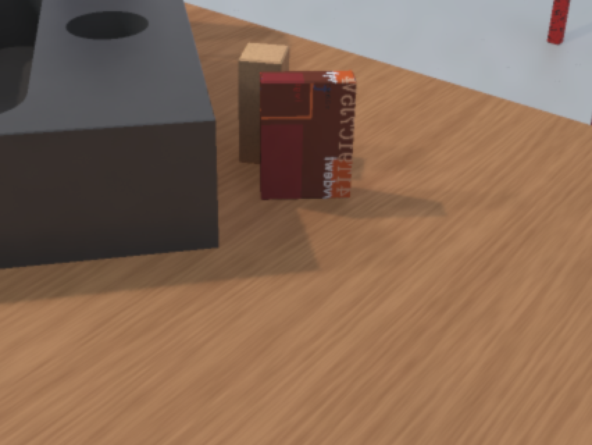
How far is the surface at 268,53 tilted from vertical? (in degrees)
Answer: 89
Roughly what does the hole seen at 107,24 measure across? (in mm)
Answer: 36
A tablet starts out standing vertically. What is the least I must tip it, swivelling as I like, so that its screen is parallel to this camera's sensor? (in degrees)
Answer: 33
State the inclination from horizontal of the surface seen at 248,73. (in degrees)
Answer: 90
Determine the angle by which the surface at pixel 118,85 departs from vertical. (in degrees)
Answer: 90
